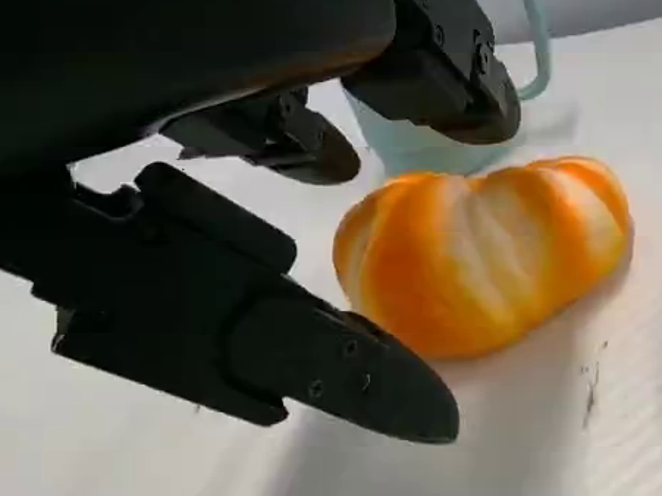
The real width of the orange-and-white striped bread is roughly 6 cm.
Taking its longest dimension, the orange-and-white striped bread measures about 10 cm.
